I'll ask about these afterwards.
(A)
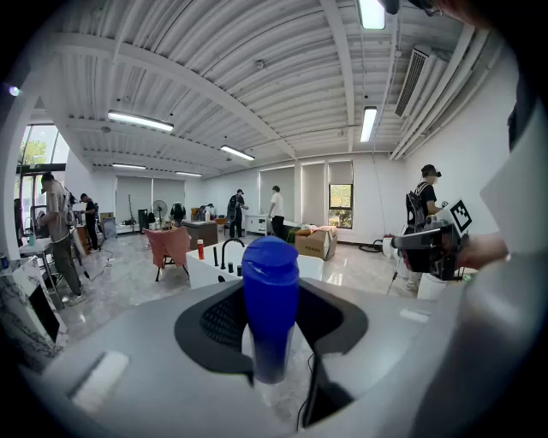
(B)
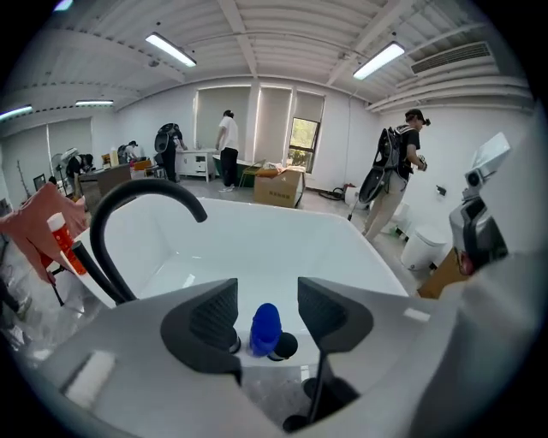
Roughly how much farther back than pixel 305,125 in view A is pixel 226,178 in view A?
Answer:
11.5 ft
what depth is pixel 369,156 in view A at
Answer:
10.4 ft
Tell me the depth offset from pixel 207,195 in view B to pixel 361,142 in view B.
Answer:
1.6 ft
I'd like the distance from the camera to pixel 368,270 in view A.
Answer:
6.6 ft
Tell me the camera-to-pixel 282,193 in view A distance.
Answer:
15.9 ft
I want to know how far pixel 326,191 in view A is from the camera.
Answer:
13.3 ft
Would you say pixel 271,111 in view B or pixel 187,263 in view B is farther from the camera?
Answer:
pixel 271,111 in view B
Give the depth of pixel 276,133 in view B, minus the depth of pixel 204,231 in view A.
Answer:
1.9 ft
